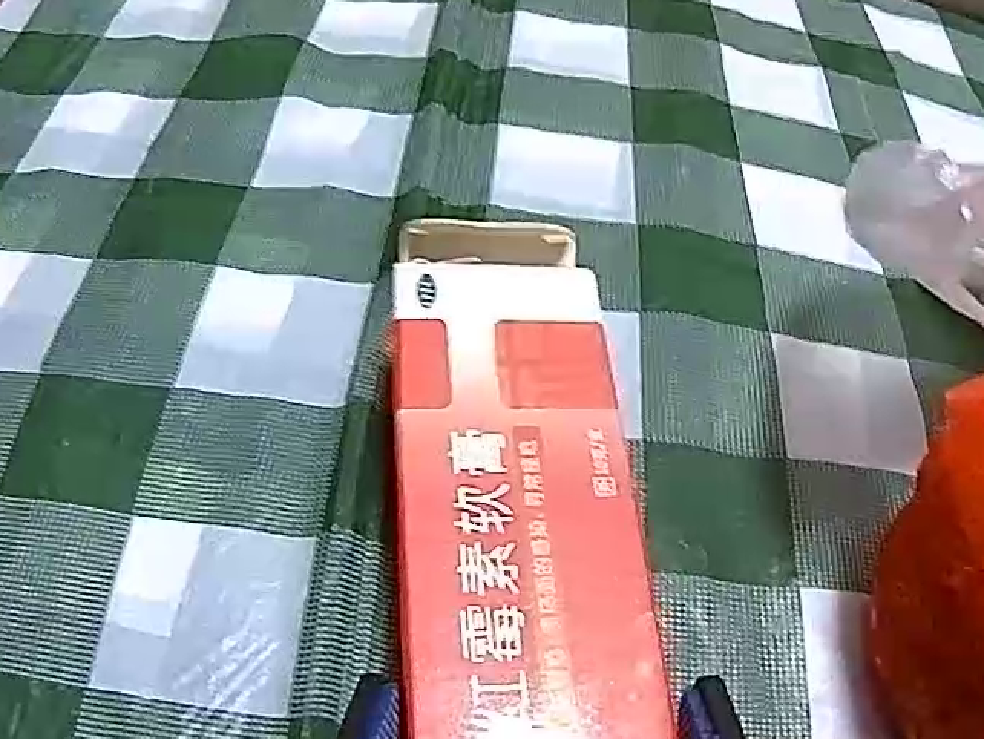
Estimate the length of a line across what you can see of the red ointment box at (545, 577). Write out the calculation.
Actual size ≈ 3.4 cm
Edges: (397, 585), (650, 573)
Size in pixels = sqrt((650 - 397)^2 + (585 - 573)^2) = 253 px
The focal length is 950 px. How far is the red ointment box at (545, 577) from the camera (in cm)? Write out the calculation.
Distance from the camera = focal length * actual size / size in pixels = 950 * 3.4 / 253 = 12.8 cm
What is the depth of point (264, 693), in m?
0.134
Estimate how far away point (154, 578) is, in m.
0.141
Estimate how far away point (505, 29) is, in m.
0.244
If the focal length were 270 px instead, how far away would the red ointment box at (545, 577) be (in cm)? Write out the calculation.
Distance from the camera = focal length * actual size / size in pixels = 270 * 3.4 / 253 = 3.6 cm
